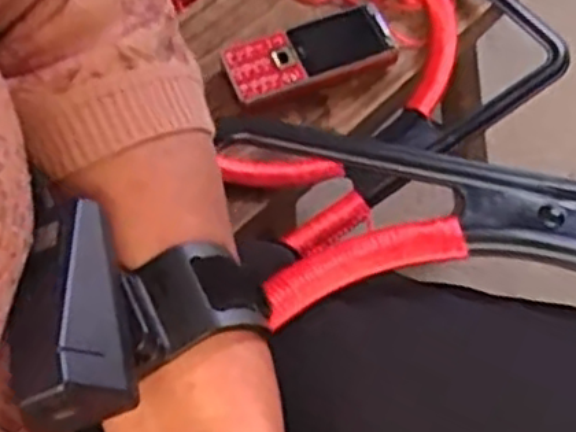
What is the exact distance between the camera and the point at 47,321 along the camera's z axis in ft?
0.80

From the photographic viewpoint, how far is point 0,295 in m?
0.24

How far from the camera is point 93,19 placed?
1.019 feet

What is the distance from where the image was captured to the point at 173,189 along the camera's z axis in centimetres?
31.0

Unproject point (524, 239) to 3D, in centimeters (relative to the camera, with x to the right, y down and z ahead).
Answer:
(10.1, 1.0, 37.8)

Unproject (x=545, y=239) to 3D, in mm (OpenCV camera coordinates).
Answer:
(110, 10, 377)

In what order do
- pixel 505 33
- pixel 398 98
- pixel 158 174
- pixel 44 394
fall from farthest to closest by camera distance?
pixel 505 33, pixel 398 98, pixel 158 174, pixel 44 394

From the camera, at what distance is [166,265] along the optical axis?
0.29 metres

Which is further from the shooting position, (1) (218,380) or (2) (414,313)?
(2) (414,313)

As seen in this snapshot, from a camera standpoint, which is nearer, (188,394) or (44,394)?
(44,394)

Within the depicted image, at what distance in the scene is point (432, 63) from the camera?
68.4 centimetres

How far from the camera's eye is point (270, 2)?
0.73 m

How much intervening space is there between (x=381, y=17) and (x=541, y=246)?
36.0 cm

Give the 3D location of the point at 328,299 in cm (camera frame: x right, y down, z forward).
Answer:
(1.7, 3.4, 35.8)

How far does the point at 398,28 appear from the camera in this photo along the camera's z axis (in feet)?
2.33

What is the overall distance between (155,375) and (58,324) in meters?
0.05

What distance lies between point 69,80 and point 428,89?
41.9cm

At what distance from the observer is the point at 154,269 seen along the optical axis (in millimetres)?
293

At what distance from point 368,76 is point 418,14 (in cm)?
7.1

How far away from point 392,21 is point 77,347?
536mm

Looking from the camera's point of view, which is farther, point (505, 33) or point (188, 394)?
point (505, 33)

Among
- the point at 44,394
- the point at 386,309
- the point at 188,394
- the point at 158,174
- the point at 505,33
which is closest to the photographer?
the point at 44,394

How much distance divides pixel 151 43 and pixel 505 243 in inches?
6.79
